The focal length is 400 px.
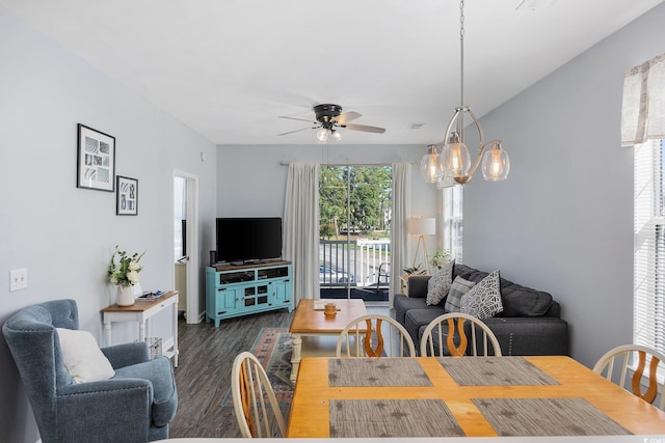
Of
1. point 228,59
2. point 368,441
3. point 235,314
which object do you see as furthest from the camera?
point 235,314

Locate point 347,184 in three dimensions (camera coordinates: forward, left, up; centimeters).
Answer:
(636, -24, 60)

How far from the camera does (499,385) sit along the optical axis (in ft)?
5.25

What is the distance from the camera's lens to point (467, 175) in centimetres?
192

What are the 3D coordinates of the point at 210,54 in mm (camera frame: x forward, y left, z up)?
(2787, 861, 1180)

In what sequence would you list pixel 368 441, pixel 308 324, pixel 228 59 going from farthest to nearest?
1. pixel 308 324
2. pixel 228 59
3. pixel 368 441

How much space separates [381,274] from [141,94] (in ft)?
14.8

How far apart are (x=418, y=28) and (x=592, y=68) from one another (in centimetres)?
133

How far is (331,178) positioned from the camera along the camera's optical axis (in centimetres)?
636

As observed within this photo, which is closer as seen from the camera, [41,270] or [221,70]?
[41,270]

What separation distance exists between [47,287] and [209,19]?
6.31 feet

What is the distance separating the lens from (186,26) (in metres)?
2.37

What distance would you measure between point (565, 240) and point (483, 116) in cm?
207

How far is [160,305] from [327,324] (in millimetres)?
1461

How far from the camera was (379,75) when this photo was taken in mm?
3197

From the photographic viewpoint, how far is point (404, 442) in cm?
77

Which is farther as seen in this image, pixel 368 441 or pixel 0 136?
pixel 0 136

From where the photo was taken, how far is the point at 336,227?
6426 mm

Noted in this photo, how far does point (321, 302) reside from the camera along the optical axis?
454 cm

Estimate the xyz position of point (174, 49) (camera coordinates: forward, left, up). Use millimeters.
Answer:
(2686, 1077, 1172)

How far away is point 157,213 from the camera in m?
4.09

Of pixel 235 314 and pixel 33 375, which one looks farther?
pixel 235 314

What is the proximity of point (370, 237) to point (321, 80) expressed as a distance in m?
3.54
